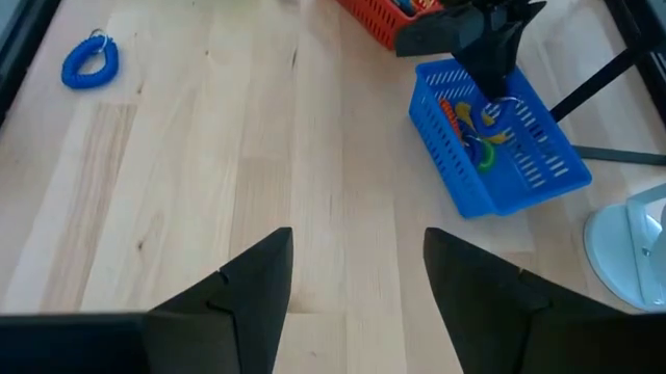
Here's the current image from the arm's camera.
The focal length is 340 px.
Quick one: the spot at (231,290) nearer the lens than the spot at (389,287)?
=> Yes
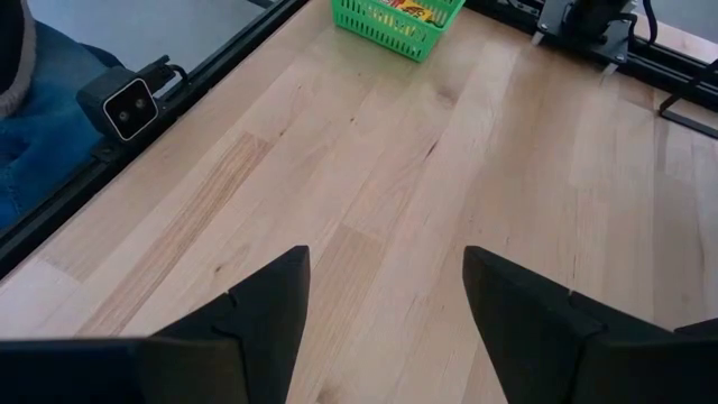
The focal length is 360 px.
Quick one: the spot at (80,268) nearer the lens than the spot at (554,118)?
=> Yes
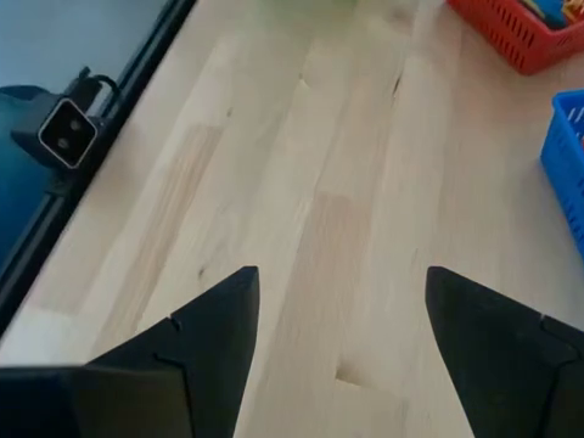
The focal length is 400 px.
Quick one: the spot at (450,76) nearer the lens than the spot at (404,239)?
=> No
